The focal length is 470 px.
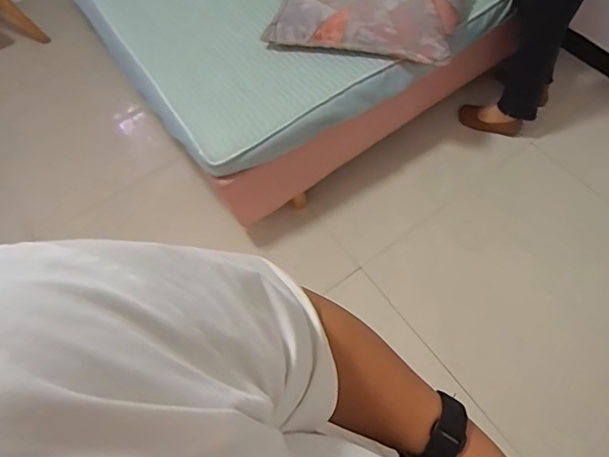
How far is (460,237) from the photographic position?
165.8 cm

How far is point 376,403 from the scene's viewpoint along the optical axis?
0.36 m

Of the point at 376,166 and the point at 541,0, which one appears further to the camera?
the point at 376,166

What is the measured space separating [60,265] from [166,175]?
63.24 inches

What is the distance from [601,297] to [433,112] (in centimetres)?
90.9

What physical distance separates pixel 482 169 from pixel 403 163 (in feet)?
1.00

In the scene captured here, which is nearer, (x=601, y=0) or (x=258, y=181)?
(x=258, y=181)

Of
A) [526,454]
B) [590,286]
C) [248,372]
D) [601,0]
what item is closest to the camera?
[248,372]

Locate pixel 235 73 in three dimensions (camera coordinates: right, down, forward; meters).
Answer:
(-0.216, -0.510, 1.584)

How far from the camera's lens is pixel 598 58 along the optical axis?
1892 mm

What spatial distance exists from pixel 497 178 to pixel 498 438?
90.6 cm

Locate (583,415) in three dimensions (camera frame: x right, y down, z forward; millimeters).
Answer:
(772, 522, 1226)

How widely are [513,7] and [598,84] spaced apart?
0.54 meters

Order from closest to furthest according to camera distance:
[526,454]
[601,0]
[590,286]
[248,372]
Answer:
1. [248,372]
2. [526,454]
3. [590,286]
4. [601,0]

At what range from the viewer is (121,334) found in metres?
0.15

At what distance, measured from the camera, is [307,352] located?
286mm

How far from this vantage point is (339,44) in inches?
56.05

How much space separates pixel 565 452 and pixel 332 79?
1.25 m

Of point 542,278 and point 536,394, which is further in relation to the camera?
point 542,278

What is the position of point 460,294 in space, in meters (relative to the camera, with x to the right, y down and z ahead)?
(0.515, 0.219, 1.509)

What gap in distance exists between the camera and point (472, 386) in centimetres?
131.7

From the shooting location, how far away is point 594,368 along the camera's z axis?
1.34m

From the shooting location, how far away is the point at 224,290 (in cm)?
21.5
